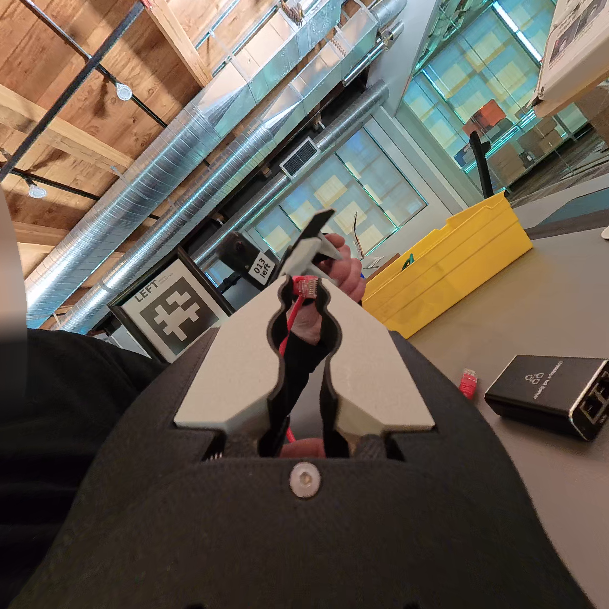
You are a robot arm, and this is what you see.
Prompt: What's the camera's distance to the surface at (x=340, y=265)?
Response: 1.0 ft

Prompt: Which is the more distant of the surface at (x=203, y=42) and the surface at (x=586, y=564)?
Response: the surface at (x=203, y=42)

Prompt: Say which is nearer to the lens: the surface at (x=602, y=448) or the surface at (x=146, y=59).
Response: the surface at (x=602, y=448)

Prompt: Find the depth of the surface at (x=187, y=29).
Response: 7.6 ft

Prompt: what's the real distance the surface at (x=203, y=42) to the surface at (x=586, y=564)
Response: 12.4 ft

Prompt: the depth at the surface at (x=237, y=1)?
Response: 7.7 ft

